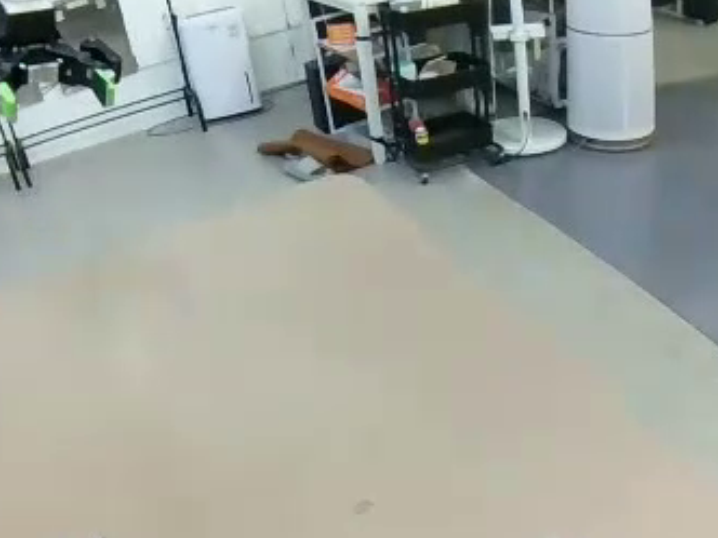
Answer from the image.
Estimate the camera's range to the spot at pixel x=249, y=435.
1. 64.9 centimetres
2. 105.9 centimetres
1.
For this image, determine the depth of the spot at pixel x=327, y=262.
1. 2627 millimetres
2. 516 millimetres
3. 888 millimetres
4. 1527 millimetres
3.
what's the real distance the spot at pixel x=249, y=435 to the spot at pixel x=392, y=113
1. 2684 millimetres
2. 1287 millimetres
1.
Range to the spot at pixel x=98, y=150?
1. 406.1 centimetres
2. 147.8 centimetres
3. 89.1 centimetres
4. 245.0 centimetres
1.
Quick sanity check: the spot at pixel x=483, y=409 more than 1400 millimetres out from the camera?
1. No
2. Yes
1.
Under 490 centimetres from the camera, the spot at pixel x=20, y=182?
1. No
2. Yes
2.
